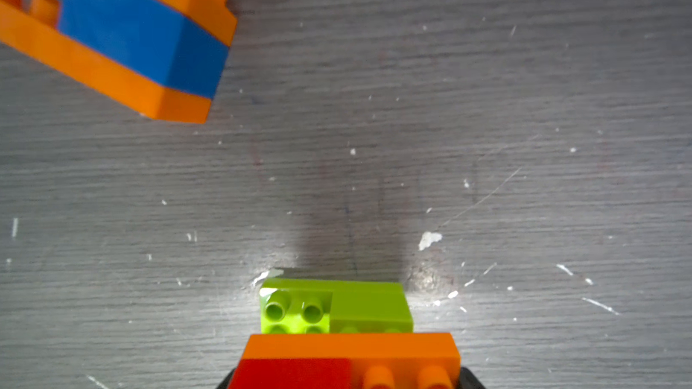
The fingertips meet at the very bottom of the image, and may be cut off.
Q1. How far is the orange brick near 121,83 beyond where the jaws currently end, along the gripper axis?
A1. 25 millimeters

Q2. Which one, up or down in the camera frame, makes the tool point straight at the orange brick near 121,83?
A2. up

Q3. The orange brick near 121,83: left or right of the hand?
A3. left

